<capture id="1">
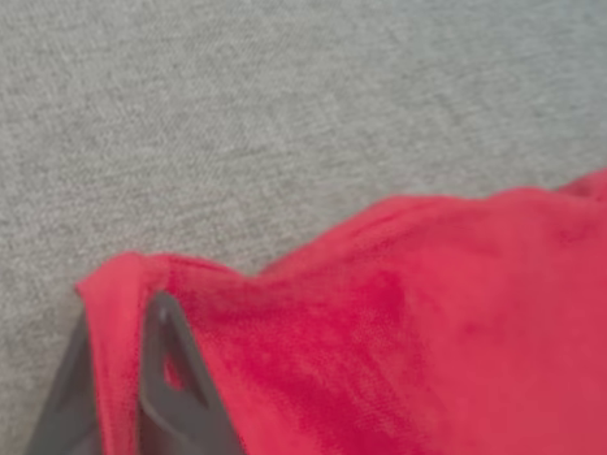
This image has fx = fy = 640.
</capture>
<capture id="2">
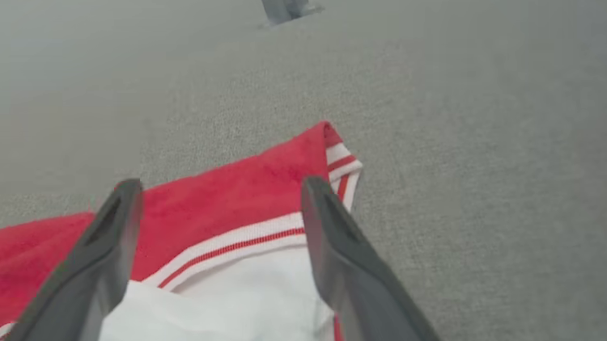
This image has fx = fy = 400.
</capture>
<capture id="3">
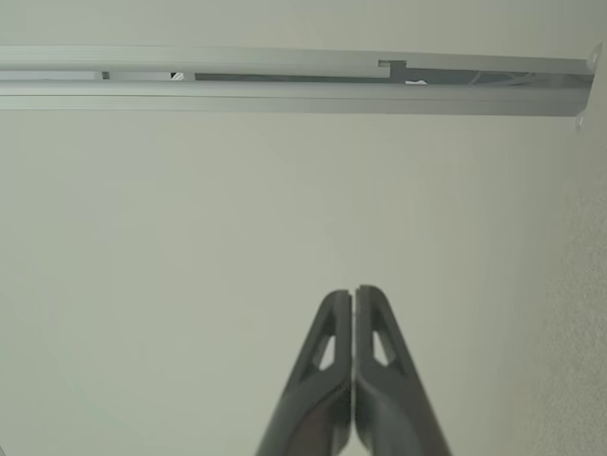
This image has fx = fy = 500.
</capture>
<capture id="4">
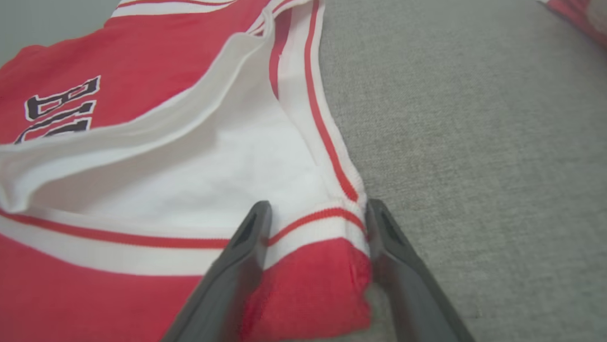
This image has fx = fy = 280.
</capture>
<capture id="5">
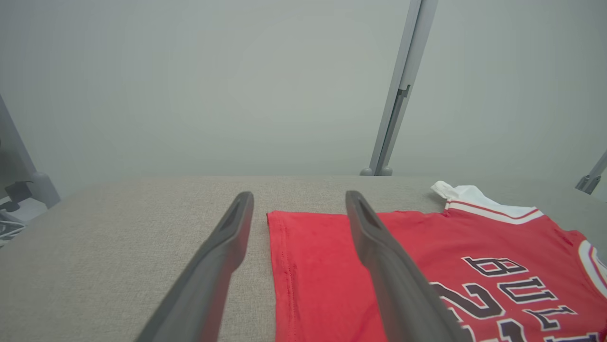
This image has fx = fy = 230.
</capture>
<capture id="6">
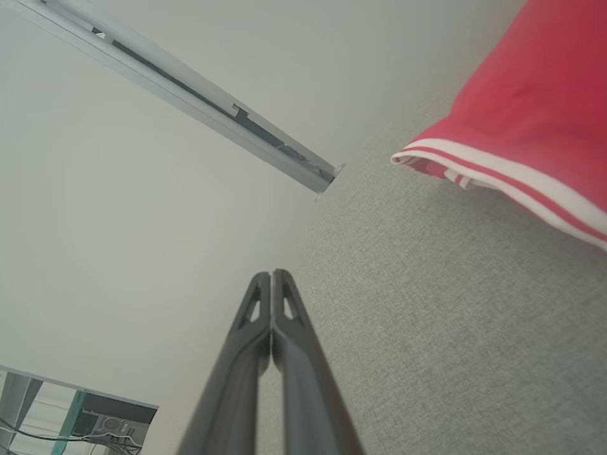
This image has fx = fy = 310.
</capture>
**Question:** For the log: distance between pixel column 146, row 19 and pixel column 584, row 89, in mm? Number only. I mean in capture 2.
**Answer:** 612

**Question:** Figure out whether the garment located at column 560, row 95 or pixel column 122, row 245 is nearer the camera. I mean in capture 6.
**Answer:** garment located at column 560, row 95

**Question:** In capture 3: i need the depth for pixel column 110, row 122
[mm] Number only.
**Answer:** 715

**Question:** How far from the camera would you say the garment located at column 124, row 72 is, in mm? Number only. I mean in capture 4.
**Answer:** 185

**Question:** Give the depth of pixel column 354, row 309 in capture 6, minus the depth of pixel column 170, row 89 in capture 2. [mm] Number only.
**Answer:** -68

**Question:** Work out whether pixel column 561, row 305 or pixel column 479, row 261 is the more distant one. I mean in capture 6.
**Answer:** pixel column 479, row 261

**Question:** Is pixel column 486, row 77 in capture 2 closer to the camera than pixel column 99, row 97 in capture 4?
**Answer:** No

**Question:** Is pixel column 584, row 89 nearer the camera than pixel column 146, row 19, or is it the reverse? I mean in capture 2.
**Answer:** pixel column 584, row 89

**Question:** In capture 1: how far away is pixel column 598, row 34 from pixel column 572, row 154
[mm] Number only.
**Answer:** 55

